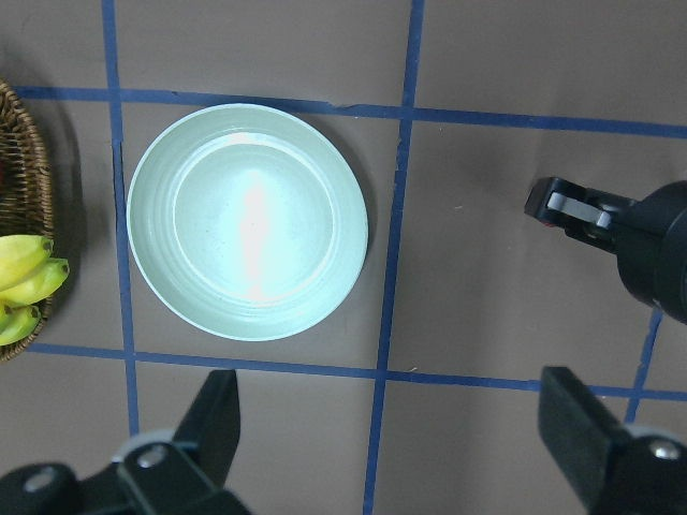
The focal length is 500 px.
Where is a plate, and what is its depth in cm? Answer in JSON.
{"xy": [247, 215], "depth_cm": 42.0}
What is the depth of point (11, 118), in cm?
39.6
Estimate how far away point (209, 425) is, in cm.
11.7
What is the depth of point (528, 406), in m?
0.472
